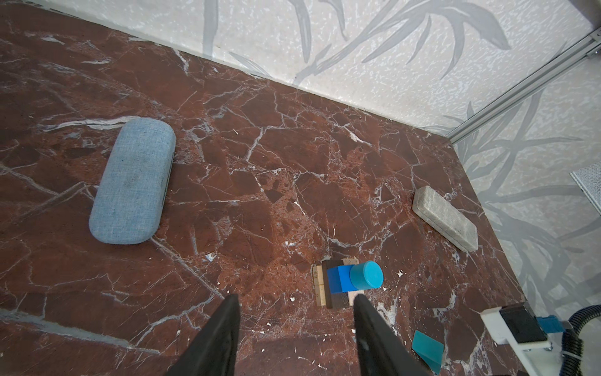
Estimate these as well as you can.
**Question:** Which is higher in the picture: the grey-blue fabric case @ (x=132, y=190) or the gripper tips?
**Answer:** The grey-blue fabric case @ (x=132, y=190) is higher in the picture.

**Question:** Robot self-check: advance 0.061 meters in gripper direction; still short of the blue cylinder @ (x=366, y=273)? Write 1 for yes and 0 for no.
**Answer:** 1

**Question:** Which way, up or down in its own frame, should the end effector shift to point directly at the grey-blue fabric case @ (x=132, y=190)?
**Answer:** Move down.

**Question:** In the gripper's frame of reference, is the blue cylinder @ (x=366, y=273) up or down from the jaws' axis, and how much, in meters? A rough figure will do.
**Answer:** Go 0.11 meters down.

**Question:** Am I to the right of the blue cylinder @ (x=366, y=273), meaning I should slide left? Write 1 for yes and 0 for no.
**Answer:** 0

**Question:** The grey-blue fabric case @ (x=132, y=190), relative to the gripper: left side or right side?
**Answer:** Hmm, left.

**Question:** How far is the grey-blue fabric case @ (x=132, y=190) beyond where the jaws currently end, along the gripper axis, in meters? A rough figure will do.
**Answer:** About 0.15 meters.

